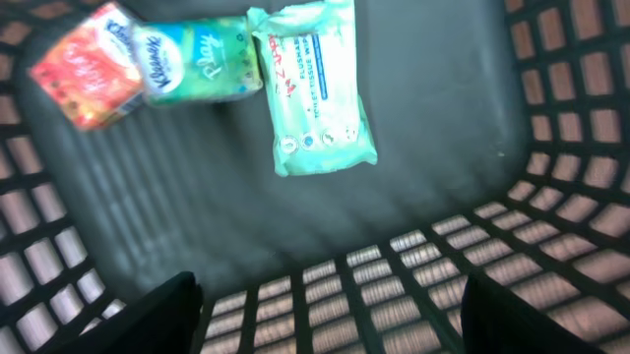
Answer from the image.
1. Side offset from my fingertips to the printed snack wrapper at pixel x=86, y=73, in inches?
Best guess: 6.0 in left.
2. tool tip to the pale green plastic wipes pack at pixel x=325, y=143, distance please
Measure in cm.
It measures 15.4 cm.
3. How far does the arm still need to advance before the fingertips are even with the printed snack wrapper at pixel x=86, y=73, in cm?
14.8 cm ahead.
